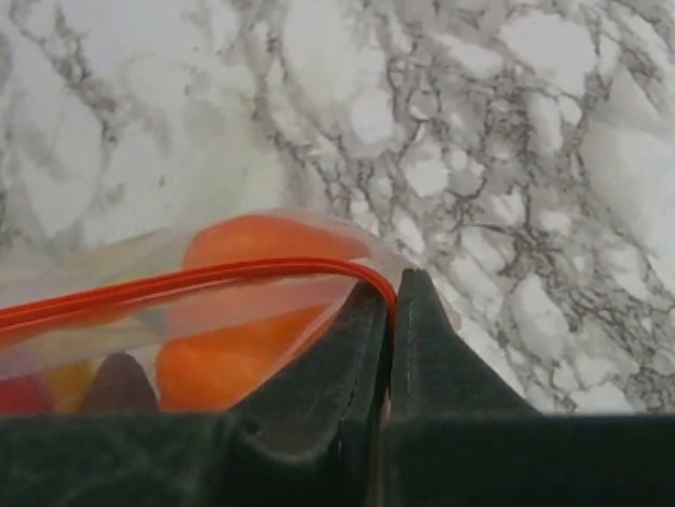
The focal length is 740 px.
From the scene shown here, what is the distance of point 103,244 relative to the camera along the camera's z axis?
394 mm

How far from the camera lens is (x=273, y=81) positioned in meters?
0.40

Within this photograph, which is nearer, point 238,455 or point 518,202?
point 238,455

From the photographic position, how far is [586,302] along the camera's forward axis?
0.34 metres

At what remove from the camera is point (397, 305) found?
12.1cm

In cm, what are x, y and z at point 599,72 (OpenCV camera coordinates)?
(13.7, -9.5, 36.7)

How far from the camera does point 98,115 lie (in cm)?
42.0

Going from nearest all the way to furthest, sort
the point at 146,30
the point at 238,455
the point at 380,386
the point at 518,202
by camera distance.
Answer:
the point at 238,455 → the point at 380,386 → the point at 518,202 → the point at 146,30

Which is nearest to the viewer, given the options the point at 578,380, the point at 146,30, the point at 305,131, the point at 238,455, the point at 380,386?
the point at 238,455

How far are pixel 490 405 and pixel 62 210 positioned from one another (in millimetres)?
367

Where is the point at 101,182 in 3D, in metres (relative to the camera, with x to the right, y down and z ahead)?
(-0.124, -0.039, 0.407)

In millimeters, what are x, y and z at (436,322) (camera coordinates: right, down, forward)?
(15, 10, 111)

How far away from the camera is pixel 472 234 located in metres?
0.36

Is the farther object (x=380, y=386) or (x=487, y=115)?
(x=487, y=115)

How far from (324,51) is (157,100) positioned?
0.10m

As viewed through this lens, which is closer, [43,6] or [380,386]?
[380,386]

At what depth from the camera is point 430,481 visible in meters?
0.03

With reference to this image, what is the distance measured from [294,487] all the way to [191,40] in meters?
0.41

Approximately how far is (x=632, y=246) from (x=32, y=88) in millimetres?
340

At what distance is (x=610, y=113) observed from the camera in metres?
0.36

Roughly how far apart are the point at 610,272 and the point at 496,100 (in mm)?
107

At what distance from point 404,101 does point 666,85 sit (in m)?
0.14

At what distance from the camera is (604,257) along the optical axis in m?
0.34
